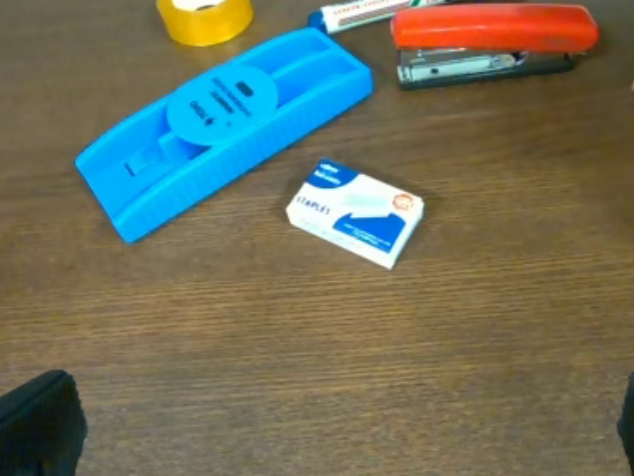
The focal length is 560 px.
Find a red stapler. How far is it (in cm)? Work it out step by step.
Location: (470, 43)
Edges: (399, 50), (597, 34)
Span in pixels = √((597 − 399)² + (50 − 34)²) = 199 px
Physical span ≈ 9.9 cm
Distance from the camera = focal length × physical span ÷ span in pixels = 560 × 9.9 ÷ 199 = 27.9 cm
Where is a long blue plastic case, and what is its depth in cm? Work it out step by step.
Location: (173, 154)
Edges: (99, 199), (342, 48)
Span in pixels = √((342 − 99)² + (199 − 48)²) = 286 px
Physical span ≈ 14.0 cm
Distance from the camera = focal length × physical span ÷ span in pixels = 560 × 14.0 ÷ 286 = 27.4 cm
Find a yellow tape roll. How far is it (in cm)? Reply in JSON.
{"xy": [204, 2], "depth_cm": 33.6}
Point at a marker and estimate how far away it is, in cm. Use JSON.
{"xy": [341, 17], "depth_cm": 32.0}
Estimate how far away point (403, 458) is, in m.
0.191
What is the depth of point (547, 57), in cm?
29.0
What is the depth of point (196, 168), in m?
0.247
